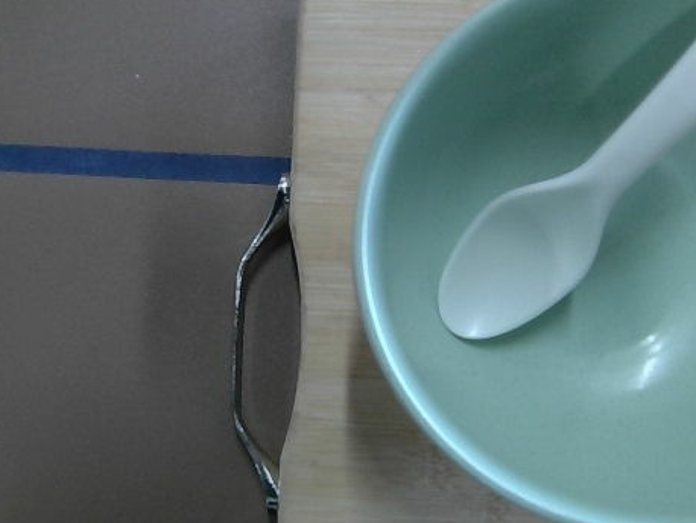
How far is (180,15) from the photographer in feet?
0.849

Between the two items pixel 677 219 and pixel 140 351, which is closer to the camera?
pixel 677 219

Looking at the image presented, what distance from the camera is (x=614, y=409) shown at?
8.05 inches

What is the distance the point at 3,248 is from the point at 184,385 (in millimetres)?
83

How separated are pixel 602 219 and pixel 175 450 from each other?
0.162 metres

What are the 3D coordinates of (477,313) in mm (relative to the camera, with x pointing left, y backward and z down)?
(-38, -208, 15)

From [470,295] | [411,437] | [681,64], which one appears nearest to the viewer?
[681,64]

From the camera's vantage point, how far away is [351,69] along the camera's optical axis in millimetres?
242

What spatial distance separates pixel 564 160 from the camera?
222 millimetres

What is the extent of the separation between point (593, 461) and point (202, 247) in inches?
5.76

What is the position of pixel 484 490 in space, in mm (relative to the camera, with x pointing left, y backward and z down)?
(-45, -232, 76)

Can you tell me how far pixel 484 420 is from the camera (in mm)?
189

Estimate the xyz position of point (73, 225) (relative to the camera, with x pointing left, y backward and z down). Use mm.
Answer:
(100, -253, -13)

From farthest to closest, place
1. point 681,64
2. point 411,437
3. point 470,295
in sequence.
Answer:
point 411,437, point 470,295, point 681,64

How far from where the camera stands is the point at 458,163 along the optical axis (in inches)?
8.03

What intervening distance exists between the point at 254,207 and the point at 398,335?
9.9 centimetres

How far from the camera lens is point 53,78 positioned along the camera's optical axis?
0.256 m

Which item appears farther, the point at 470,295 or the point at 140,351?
the point at 140,351

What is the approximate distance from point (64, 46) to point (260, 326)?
126 mm

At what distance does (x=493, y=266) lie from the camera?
206 mm

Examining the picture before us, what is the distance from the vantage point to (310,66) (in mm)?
242

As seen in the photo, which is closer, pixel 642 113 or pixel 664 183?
pixel 642 113

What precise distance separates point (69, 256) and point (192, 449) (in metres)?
0.083
